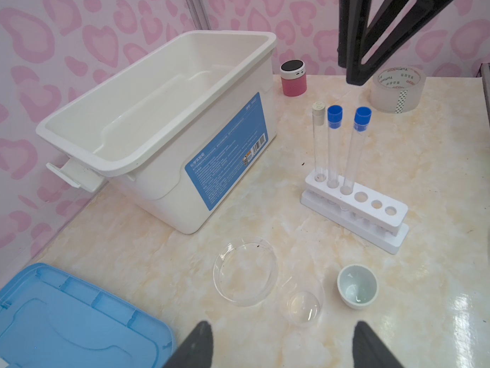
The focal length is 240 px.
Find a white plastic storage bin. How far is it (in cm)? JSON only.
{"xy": [169, 129], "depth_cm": 26.9}
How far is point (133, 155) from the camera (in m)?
0.250
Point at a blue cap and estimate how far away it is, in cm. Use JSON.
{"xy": [334, 111], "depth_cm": 24.7}
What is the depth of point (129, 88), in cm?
42.0
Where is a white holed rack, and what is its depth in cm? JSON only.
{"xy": [372, 214], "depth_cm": 29.8}
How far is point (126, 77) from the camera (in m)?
0.413
